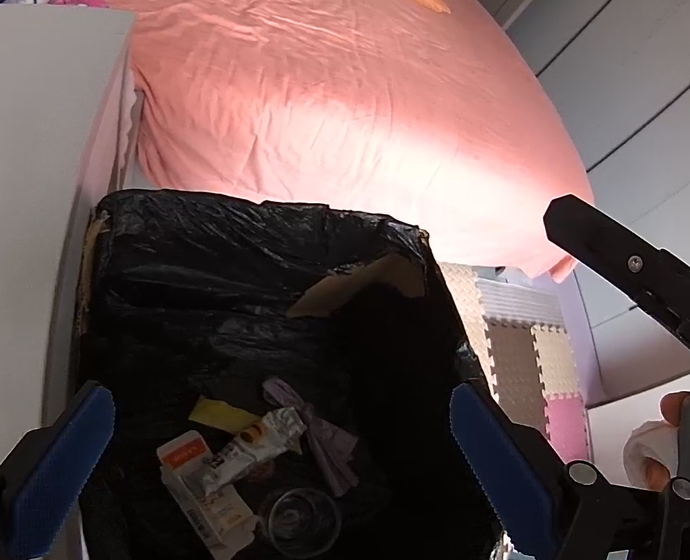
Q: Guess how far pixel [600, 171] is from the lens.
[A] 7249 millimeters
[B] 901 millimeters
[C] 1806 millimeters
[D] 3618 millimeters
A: [C] 1806 millimeters
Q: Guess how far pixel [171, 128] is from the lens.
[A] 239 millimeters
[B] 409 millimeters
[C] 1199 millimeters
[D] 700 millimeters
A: [D] 700 millimeters
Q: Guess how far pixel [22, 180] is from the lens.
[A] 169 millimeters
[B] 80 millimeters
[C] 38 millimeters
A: [A] 169 millimeters
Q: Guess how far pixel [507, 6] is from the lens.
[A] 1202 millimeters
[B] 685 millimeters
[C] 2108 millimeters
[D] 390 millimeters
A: [C] 2108 millimeters
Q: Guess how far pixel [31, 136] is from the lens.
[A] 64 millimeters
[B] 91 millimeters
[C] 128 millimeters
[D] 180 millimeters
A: [D] 180 millimeters
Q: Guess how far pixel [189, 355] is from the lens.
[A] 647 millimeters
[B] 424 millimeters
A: [B] 424 millimeters
